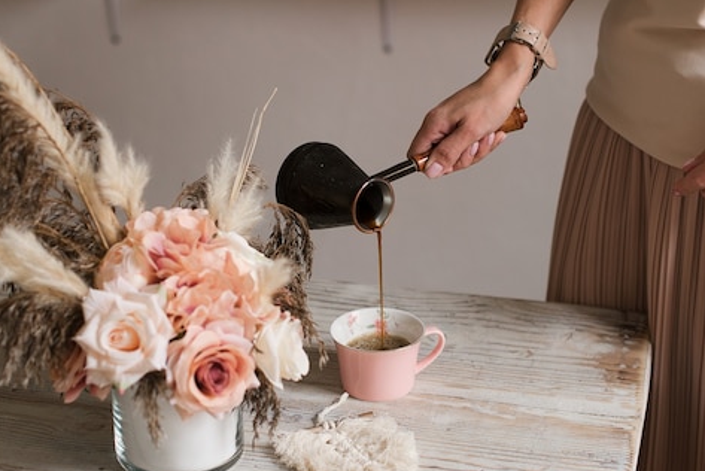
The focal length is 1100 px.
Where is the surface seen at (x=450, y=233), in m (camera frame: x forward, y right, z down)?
(2.77, 0.25, -0.01)

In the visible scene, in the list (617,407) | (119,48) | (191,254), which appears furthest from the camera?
(119,48)

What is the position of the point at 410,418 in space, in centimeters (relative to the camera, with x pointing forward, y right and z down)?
(120, 6, 20)

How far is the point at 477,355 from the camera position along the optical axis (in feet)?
4.40

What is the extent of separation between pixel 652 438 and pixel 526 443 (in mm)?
377

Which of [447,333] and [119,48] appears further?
[119,48]

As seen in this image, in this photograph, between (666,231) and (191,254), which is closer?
(191,254)

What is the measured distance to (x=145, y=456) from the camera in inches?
41.9

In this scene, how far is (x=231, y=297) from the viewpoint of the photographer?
3.32 feet

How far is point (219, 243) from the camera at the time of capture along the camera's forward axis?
105cm

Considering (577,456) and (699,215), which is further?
(699,215)

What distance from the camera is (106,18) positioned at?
2740 mm

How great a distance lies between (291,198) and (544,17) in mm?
438

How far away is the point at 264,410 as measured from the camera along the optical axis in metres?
1.08

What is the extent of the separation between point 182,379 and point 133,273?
11 cm

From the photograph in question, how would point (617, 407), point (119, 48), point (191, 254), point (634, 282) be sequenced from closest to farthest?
point (191, 254) → point (617, 407) → point (634, 282) → point (119, 48)

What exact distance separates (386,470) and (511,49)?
60 centimetres

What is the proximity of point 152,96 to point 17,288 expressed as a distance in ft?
5.78

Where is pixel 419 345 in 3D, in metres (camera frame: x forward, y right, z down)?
(1.29, 0.08, 0.13)

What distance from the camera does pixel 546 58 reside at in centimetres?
143

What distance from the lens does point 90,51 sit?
2.78m

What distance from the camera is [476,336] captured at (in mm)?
1388

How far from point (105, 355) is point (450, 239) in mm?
1884
